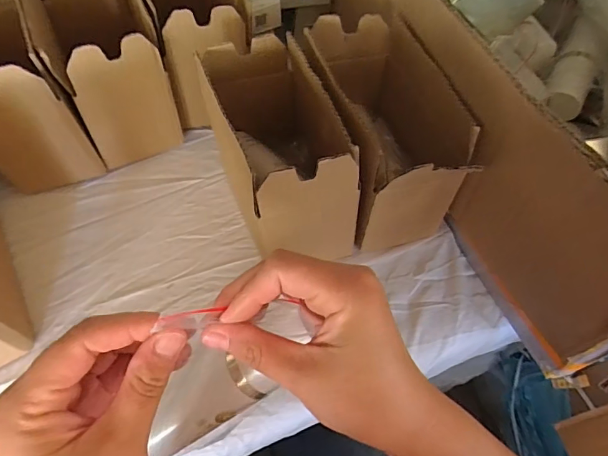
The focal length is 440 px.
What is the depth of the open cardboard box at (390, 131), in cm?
47.3
